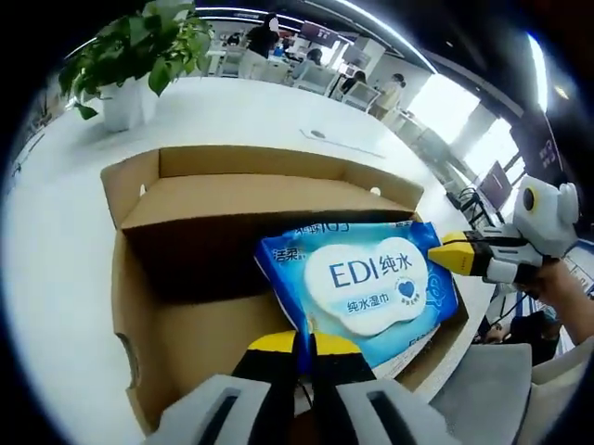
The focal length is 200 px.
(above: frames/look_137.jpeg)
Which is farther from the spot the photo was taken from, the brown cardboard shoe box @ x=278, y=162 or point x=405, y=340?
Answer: the brown cardboard shoe box @ x=278, y=162
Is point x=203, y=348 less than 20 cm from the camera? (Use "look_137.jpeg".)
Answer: yes
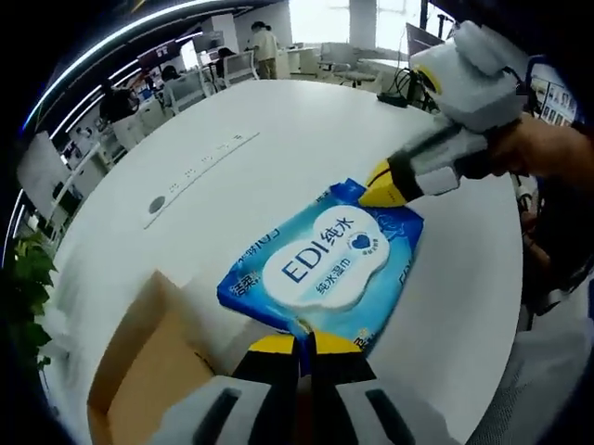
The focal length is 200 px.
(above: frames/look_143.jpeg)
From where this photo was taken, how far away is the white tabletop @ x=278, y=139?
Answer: around 33.2 cm
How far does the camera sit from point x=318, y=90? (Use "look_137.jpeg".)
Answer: around 201.0 cm
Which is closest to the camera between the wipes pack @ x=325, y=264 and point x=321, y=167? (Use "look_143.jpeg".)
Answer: the wipes pack @ x=325, y=264
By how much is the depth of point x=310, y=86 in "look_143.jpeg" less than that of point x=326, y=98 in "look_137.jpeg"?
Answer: 27.3 cm
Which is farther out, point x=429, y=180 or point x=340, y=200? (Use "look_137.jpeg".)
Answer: point x=429, y=180
